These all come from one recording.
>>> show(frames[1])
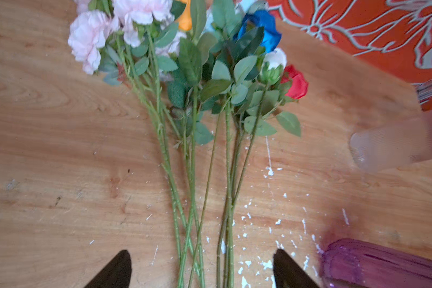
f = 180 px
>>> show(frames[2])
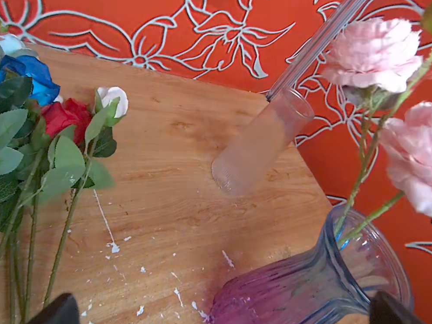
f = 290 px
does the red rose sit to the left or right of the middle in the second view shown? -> left
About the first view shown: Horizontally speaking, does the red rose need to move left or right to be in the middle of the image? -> left
